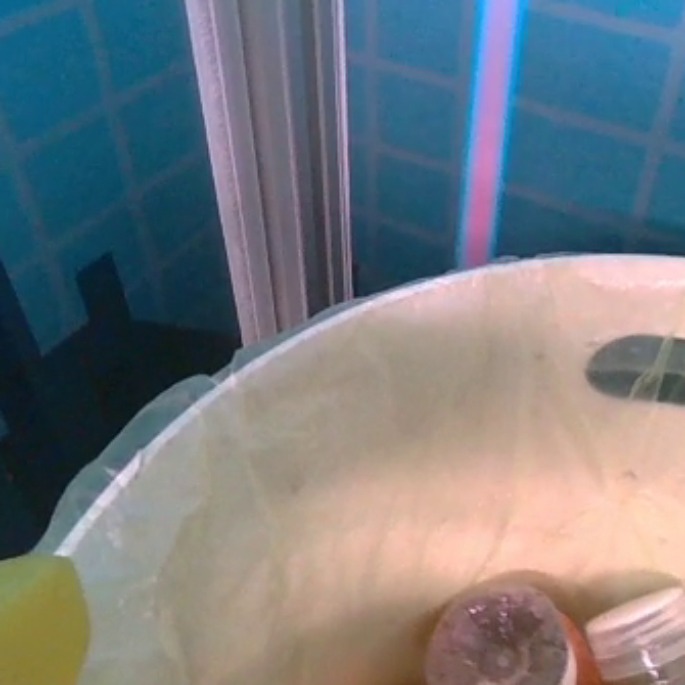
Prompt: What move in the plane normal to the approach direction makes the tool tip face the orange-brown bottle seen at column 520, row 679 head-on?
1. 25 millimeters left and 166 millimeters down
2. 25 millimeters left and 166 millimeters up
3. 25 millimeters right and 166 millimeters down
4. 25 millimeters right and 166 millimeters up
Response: 3

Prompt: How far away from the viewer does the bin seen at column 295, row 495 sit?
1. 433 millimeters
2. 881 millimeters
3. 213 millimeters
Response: 3

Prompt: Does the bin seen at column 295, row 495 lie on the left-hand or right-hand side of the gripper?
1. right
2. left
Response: 2

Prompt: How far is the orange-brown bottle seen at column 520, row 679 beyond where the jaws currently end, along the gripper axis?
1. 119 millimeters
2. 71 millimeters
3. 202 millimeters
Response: 1

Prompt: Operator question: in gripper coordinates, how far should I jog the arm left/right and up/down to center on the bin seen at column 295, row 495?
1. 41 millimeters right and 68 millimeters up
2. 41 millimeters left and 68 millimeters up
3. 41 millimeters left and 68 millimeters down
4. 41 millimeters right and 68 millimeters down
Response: 3

